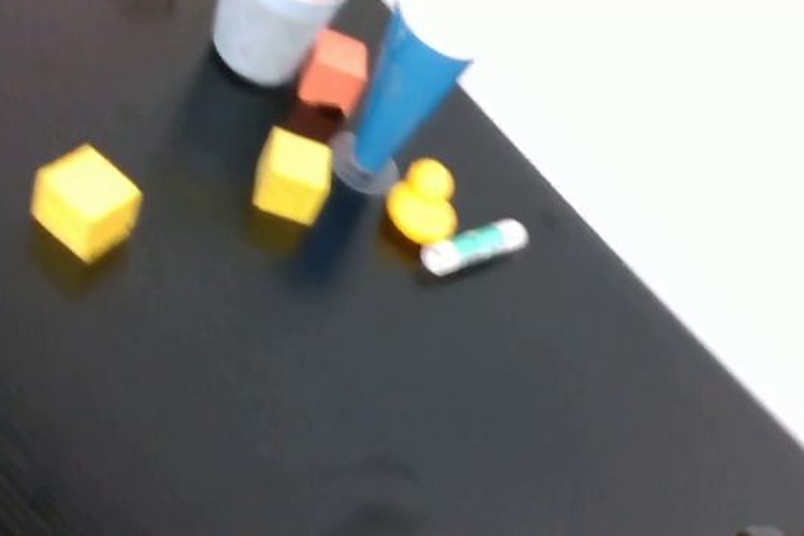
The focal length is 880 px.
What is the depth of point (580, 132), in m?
0.716
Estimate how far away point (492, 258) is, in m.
0.653
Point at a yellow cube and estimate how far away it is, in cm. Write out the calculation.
Location: (88, 201)
Endpoints: (54, 236), (115, 167)
Apparent size = √((115 − 54)² + (236 − 167)²) = 92 px
Real size ≈ 5.0 cm
Depth = focal length × real size / apparent size = 880 × 5.0 / 92 = 47.8 cm
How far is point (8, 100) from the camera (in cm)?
51.5
